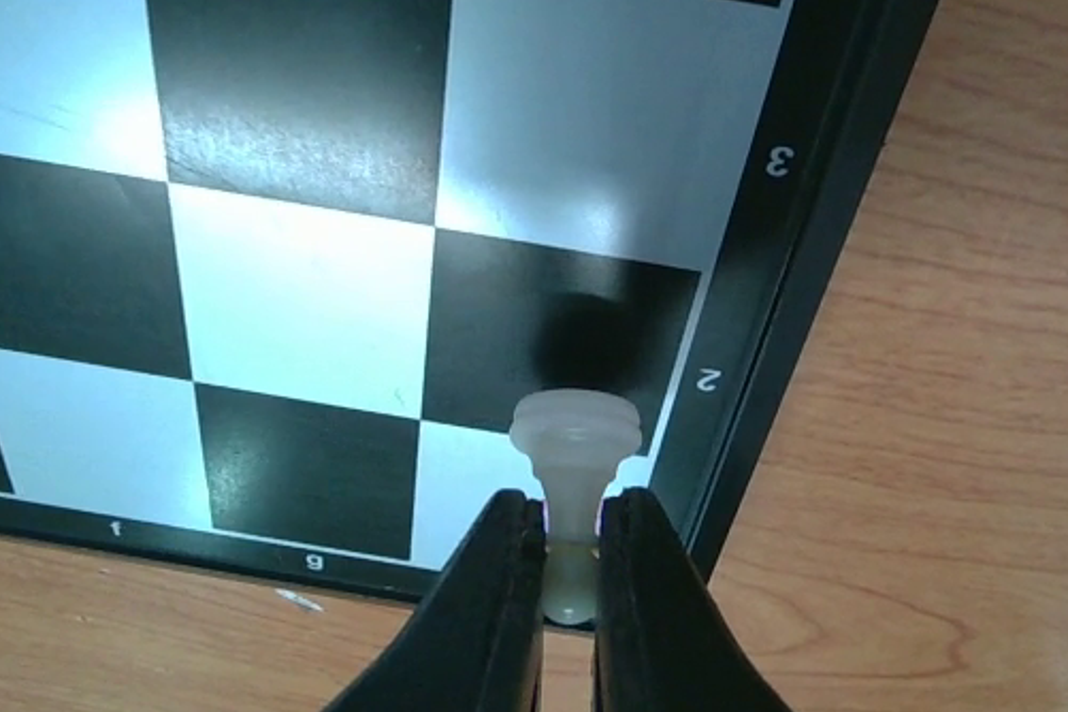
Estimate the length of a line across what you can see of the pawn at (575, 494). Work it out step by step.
Physical size ≈ 2.5 cm
Endpoints: (575, 391), (575, 623)
Size in pixels = 623 − 391 = 232 px
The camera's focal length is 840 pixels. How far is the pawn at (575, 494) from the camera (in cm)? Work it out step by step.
Depth = focal length × physical size ÷ size in pixels = 840 × 2.5 ÷ 232 = 9.1 cm
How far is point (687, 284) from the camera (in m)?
0.099
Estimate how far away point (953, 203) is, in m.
0.108
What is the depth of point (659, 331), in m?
0.103
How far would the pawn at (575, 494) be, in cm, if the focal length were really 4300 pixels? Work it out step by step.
Depth = focal length × physical size ÷ size in pixels = 4300 × 2.5 ÷ 232 = 46.3 cm
